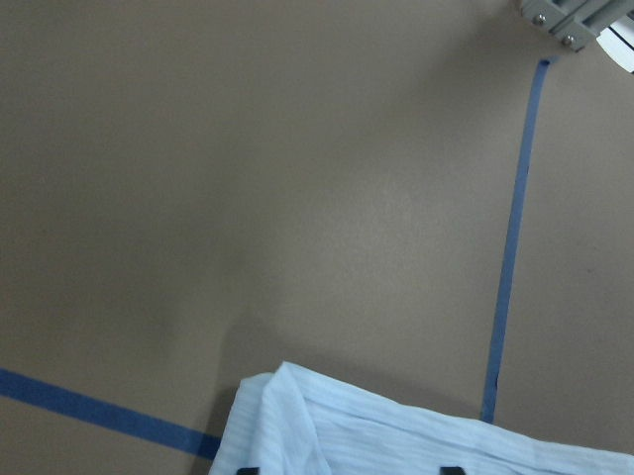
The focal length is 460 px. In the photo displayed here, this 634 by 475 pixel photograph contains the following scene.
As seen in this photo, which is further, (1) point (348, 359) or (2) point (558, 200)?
(2) point (558, 200)

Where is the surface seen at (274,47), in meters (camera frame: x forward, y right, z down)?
(0.290, -0.027, -0.121)

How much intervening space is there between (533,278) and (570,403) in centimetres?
8.5

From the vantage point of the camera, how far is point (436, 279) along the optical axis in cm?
28.9

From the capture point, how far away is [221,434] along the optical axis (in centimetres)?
22.1

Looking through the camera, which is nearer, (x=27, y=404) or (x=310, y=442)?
(x=27, y=404)

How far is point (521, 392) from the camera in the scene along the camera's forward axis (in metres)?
0.291

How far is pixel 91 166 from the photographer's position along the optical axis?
0.757 feet

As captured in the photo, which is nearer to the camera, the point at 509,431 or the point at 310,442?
the point at 310,442

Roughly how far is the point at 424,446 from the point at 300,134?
19.4cm

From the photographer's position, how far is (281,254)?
256 mm

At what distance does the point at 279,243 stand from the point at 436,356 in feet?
0.379

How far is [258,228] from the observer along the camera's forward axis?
0.255 meters

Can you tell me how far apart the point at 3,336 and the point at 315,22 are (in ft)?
0.838

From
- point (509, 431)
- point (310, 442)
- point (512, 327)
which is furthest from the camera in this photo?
point (512, 327)

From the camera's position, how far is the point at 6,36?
0.761 feet

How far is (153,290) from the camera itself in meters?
0.226

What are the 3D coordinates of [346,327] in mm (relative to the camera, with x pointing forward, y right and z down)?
(259, 16, 49)

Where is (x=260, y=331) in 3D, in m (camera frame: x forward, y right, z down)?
(0.241, -0.030, 0.048)

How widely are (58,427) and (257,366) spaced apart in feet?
0.297

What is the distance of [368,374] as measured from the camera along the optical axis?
257 mm

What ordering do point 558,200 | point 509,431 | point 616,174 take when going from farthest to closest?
point 616,174 > point 558,200 > point 509,431

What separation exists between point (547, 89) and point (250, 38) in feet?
0.812
